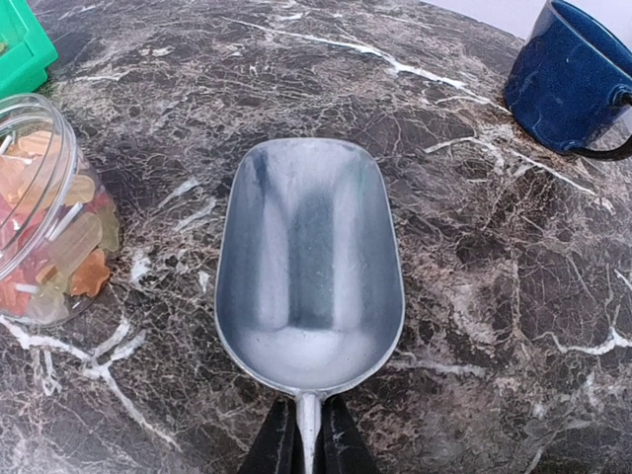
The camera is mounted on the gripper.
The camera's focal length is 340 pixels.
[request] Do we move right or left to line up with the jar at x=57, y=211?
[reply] Looks like left.
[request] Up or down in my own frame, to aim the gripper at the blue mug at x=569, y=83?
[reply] In the gripper's frame, the vertical direction toward the blue mug at x=569, y=83 is up.
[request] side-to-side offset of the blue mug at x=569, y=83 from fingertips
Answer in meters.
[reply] Looks like 0.161 m to the right.
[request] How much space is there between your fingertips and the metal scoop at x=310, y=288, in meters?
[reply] 0.039 m in a straight line.
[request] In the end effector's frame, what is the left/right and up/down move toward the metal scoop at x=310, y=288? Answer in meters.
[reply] You'd move 0.001 m to the right and 0.025 m up.
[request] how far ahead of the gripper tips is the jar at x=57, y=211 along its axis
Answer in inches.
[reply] Roughly 1.0 in ahead of the tips.
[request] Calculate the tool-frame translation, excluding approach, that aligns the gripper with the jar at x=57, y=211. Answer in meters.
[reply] To line the gripper up with the jar at x=57, y=211 in its own frame, it should move 0.084 m to the left and 0.055 m up.
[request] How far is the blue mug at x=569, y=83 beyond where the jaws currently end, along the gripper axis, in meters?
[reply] Something like 0.114 m.
